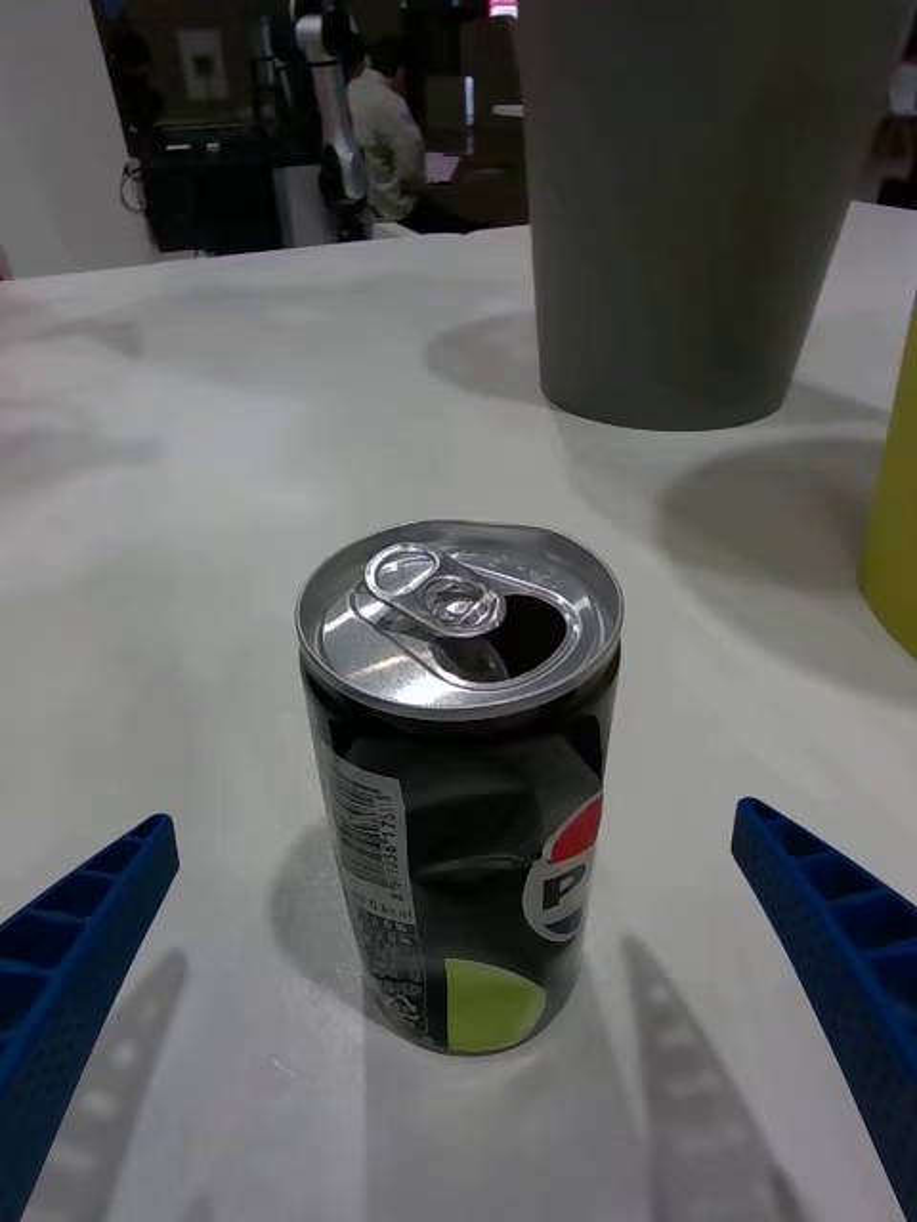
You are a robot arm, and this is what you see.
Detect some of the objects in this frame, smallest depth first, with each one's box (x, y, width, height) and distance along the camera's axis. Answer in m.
black soda can: [296, 521, 327, 533], 0.105 m
gray bucket: [520, 0, 395, 430], 0.342 m

